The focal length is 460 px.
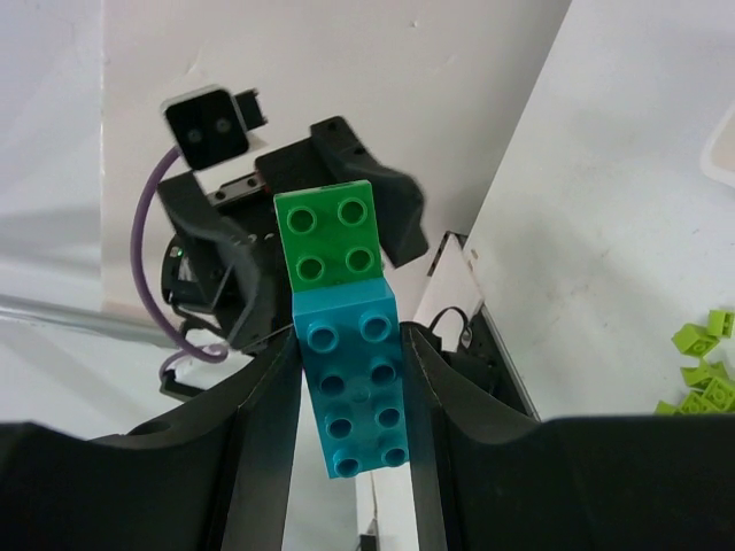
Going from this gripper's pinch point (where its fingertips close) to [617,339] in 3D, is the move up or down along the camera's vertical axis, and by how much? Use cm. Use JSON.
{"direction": "down", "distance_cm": 2.8}

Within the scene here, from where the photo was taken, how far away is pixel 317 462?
44.65 inches

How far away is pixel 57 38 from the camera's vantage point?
616 mm

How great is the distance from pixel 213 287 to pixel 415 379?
161 millimetres

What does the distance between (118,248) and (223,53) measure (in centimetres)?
35.3

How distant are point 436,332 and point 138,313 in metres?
0.522

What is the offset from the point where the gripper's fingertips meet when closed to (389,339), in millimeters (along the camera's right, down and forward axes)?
(12, 0, -7)

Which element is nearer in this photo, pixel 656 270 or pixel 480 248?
pixel 656 270

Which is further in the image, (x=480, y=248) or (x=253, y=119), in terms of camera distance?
(x=480, y=248)

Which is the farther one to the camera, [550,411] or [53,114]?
[53,114]

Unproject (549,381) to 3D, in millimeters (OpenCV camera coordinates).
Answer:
(169, 97, 424)

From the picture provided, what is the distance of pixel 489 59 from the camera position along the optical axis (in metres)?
0.629

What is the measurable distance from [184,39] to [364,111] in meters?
0.253

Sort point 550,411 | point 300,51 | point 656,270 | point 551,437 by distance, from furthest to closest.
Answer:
point 300,51
point 550,411
point 656,270
point 551,437

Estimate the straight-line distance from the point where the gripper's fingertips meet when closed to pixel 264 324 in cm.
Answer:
7.5

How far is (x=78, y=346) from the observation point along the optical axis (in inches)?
34.70

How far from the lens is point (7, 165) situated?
2.304 ft

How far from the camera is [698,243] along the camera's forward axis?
300mm

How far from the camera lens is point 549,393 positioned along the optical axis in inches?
16.55

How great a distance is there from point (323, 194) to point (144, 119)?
0.597m

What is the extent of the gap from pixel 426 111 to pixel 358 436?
23.45 inches

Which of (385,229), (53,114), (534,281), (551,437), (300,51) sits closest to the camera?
(551,437)

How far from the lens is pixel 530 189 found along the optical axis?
0.538 metres

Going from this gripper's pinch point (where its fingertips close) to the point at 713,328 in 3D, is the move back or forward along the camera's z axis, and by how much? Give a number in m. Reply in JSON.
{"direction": "forward", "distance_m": 0.121}

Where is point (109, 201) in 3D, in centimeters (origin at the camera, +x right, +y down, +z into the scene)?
(-39.4, -11.7, 68.3)

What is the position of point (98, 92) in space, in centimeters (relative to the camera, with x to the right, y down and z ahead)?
(-39.7, -27.3, 65.7)

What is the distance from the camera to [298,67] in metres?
0.613
